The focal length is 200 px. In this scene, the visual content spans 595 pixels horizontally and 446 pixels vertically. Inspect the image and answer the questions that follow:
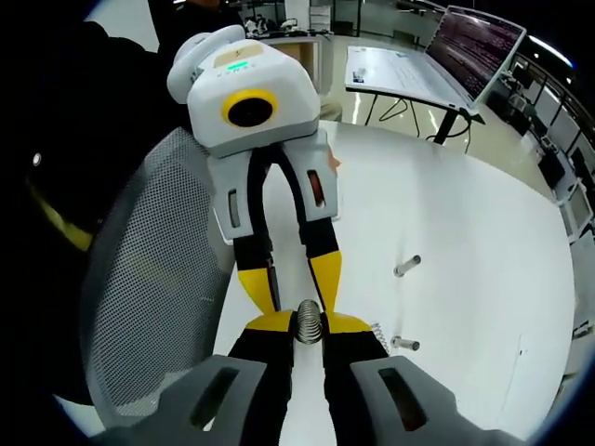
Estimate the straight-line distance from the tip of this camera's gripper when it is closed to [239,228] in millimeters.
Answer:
78

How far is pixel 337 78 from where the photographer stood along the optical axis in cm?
212.5

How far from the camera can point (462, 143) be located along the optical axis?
154.3 centimetres

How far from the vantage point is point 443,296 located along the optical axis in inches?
9.00

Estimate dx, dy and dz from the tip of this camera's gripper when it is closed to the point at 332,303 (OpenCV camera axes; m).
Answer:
(0.014, -0.009, 0.002)

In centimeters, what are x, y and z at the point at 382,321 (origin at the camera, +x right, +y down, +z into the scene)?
(10.2, 12.6, 22.4)

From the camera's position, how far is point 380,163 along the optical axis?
0.345 meters

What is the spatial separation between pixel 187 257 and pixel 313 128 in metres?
0.220

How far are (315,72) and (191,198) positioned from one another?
214.8 centimetres

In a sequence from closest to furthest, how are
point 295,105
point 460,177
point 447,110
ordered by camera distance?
point 295,105 < point 447,110 < point 460,177

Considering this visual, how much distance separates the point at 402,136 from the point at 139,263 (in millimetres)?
538

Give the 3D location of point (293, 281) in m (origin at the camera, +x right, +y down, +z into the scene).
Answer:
(-0.016, 0.073, 0.257)

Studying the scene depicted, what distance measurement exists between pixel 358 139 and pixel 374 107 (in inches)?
73.00

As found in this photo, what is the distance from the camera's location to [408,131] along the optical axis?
5.044 feet

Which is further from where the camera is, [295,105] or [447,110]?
[447,110]

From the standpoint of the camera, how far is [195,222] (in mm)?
233

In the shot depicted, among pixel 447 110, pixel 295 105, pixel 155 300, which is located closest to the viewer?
pixel 295 105

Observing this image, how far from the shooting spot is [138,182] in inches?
6.29

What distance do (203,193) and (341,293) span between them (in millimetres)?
228

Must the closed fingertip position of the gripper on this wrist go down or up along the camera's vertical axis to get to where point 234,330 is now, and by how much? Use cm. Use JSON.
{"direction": "down", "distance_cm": 7.8}

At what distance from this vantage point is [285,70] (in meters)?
0.068

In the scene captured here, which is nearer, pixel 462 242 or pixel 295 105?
pixel 295 105

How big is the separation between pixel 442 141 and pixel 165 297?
0.775m

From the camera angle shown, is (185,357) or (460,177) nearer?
(185,357)

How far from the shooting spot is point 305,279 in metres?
0.257

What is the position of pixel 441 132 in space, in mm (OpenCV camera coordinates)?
(423, -295, 454)

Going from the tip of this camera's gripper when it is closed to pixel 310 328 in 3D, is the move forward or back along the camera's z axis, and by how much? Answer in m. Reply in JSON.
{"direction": "back", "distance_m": 0.021}
